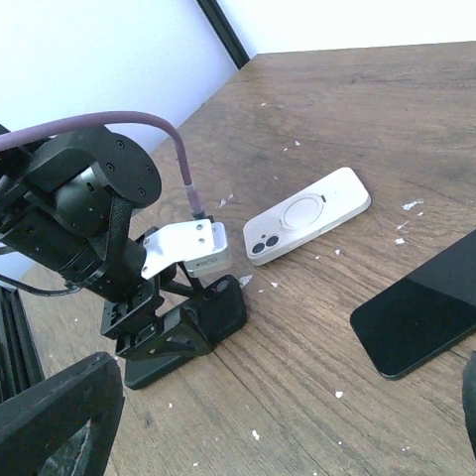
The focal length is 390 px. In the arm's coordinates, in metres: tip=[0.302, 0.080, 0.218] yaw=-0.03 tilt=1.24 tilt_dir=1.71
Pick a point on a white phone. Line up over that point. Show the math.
White phone: at (338, 197)
Spot straight below the gripper: below the image
Gap right in the image ≈ -0.035 m
Gap up in the image ≈ 0.291 m
Image right, in the arm's axes = (cos(yaw), sin(yaw)) = (cos(-0.03), sin(-0.03)) = (1.000, -0.030)
Image up, in the arm's axes = (-sin(yaw), cos(yaw)) = (0.030, 1.000)
Move = gap right × image right + gap up × image up = -0.035 × (1.000, -0.030) + 0.291 × (0.030, 1.000) = (-0.026, 0.292) m
Goal = tip + move = (0.302, 0.080) + (-0.026, 0.292) = (0.276, 0.372) m
Distance to move = √((-0.026)² + 0.292²) = 0.293 m
Lined up before moving (within 0.02 m)? 0.293 ≥ 0.02, so no
